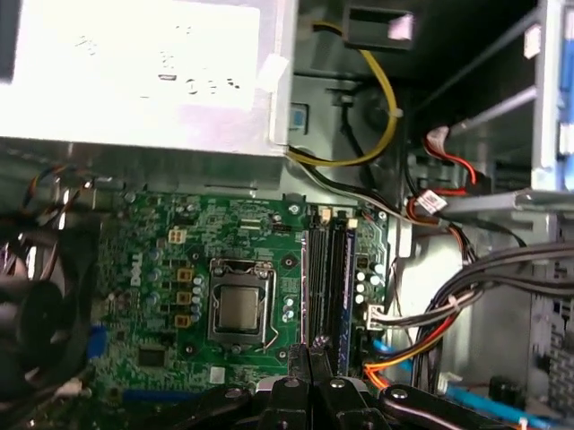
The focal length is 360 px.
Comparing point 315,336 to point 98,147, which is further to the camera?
point 315,336

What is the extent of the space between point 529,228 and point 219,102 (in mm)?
238

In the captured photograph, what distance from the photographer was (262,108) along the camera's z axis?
0.486ft

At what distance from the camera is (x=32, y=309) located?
17.8 cm

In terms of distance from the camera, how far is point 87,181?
0.852 ft

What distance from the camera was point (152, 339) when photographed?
0.933 feet

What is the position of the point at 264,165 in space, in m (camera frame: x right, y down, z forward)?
(-0.011, -0.027, 0.174)

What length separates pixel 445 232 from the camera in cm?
30.7

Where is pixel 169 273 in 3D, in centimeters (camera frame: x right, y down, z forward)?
(-9.3, 4.3, 28.6)

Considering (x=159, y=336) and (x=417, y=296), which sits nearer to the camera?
(x=159, y=336)

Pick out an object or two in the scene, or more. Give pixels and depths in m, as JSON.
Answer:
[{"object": "long black memory slot rails", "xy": [316, 278], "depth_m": 0.285}, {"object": "green motherboard", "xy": [152, 251], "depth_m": 0.278}, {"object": "square silver processor socket", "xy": [238, 306], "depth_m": 0.281}]

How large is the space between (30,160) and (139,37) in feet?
0.347

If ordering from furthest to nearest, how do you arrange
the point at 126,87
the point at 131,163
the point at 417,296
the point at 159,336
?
the point at 417,296
the point at 159,336
the point at 131,163
the point at 126,87

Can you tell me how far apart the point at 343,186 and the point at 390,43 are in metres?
0.145

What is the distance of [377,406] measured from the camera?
9.9 centimetres

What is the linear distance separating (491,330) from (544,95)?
0.768 ft

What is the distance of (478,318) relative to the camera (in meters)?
0.314

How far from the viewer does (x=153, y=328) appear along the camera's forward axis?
28.5cm
